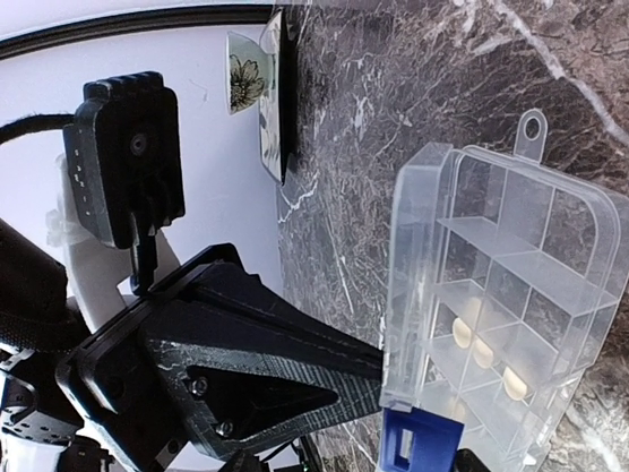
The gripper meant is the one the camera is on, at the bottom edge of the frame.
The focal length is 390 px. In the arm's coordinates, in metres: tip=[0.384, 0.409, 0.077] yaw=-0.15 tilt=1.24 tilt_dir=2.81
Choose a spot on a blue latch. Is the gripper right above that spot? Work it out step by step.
Blue latch: pixel (421, 440)
Going straight down, the gripper lands at: (390, 459)
Gap right in the picture ≈ 0.006 m
Gap up in the picture ≈ 0.011 m
Picture right, in the arm's axes = (cos(yaw), sin(yaw)) = (cos(-0.15), sin(-0.15)) = (0.989, -0.149)
Picture up, in the arm's axes = (-sin(yaw), cos(yaw)) = (0.149, 0.989)
Move = gap right * picture right + gap up * picture up = 0.006 * (0.989, -0.149) + 0.011 * (0.149, 0.989) = (0.008, 0.010) m
Goal = tip + move = (0.384, 0.409) + (0.008, 0.010) = (0.392, 0.419) m
Distance to move = sqrt(0.008^2 + 0.010^2) = 0.013 m
Lined up (within 0.02 m)? 0.013 < 0.02, so yes
